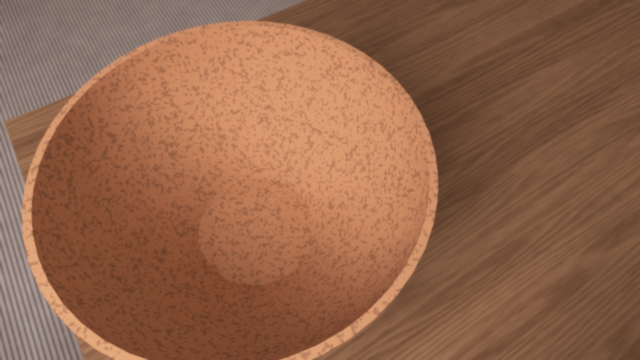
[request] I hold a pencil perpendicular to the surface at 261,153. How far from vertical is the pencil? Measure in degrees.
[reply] 45
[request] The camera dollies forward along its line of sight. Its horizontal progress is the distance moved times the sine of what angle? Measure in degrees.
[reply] 29
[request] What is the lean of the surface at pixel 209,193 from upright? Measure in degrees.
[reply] 48
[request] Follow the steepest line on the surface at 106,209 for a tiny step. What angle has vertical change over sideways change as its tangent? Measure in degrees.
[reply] 56
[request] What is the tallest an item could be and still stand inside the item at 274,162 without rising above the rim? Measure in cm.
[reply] 10.7
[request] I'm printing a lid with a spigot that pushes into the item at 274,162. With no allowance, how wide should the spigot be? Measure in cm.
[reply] 23.3
